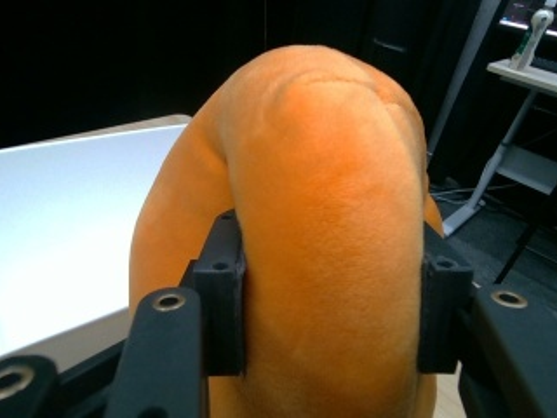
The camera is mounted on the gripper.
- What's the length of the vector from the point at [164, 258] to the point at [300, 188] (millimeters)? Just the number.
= 61
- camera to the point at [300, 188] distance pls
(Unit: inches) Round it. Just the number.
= 3
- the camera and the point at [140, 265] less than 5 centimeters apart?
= Nope.
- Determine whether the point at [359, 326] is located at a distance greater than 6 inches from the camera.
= Nope.
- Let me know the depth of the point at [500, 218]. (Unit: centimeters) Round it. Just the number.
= 187
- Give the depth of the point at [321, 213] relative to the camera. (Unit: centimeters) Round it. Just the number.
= 7
